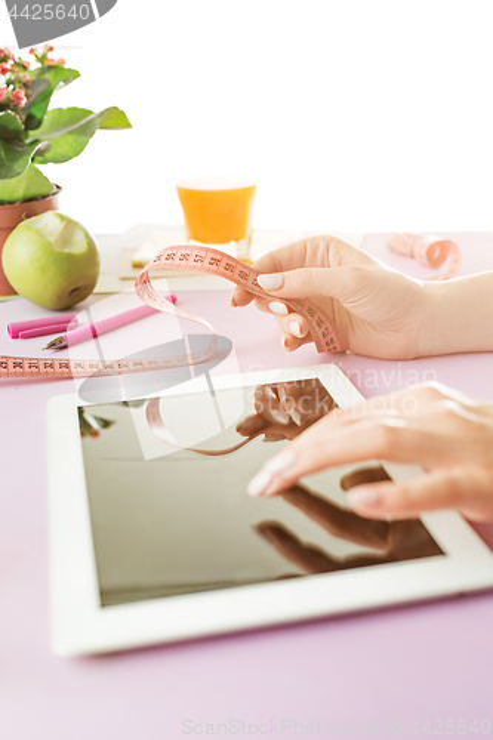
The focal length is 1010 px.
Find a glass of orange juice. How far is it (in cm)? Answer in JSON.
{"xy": [218, 212], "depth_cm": 93.5}
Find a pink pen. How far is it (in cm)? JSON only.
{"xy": [104, 326], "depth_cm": 82.2}
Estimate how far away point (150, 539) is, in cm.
56.7
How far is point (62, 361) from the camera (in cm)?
76.3
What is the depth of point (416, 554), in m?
0.554
